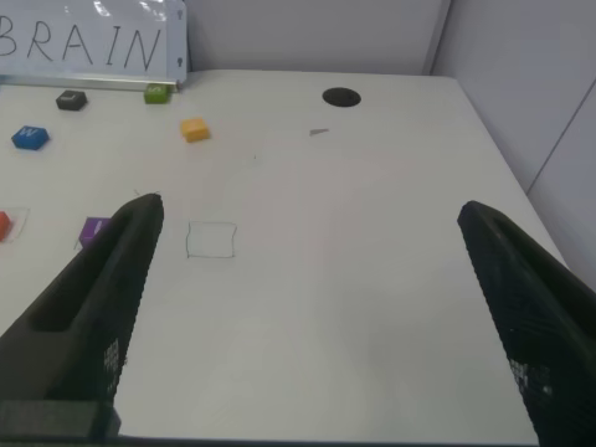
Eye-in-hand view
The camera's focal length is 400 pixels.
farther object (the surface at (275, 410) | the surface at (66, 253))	the surface at (66, 253)
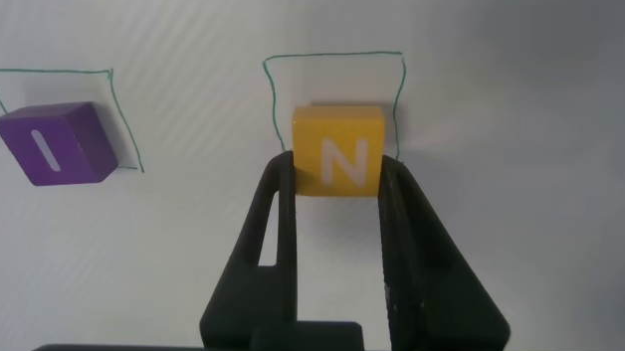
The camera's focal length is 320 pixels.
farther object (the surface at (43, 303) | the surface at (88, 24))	the surface at (43, 303)
